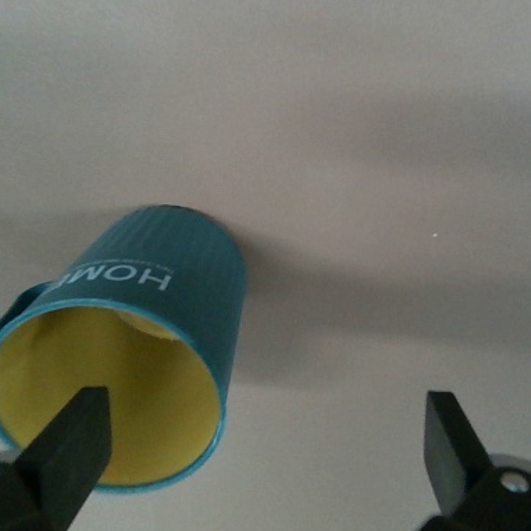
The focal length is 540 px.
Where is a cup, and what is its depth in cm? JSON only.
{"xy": [148, 339], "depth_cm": 27.7}
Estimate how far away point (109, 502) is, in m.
0.327
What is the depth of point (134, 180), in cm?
25.4
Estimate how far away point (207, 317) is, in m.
0.195
